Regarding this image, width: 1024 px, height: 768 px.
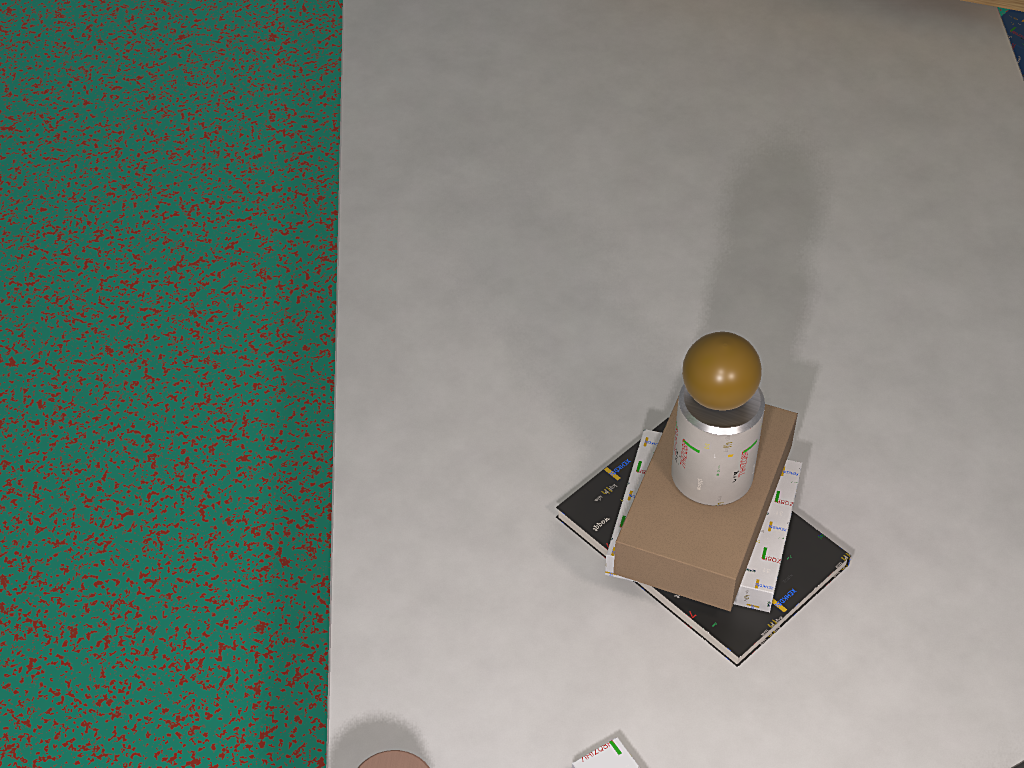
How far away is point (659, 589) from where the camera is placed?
5.264ft

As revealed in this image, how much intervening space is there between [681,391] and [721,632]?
232 millimetres

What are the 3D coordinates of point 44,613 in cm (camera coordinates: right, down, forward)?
(-64.4, 31.6, 240.3)

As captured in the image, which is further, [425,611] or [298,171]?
[298,171]

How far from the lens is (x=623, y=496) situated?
5.489ft

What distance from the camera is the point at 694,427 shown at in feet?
4.875

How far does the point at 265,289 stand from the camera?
9.165 ft

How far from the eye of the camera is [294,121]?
10.014 feet

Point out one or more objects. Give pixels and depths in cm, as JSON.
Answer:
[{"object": "box", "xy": [695, 532], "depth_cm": 154.2}, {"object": "can", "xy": [716, 449], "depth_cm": 149.4}]

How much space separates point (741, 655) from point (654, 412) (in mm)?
301

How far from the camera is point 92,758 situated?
7.415 feet

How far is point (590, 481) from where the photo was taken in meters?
1.685

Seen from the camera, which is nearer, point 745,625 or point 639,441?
point 745,625

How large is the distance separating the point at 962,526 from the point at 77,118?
1.931m

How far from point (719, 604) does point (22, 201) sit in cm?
178.0

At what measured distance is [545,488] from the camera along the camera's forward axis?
5.580 feet

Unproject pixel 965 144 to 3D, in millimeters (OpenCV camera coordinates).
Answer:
(523, -276, 2014)
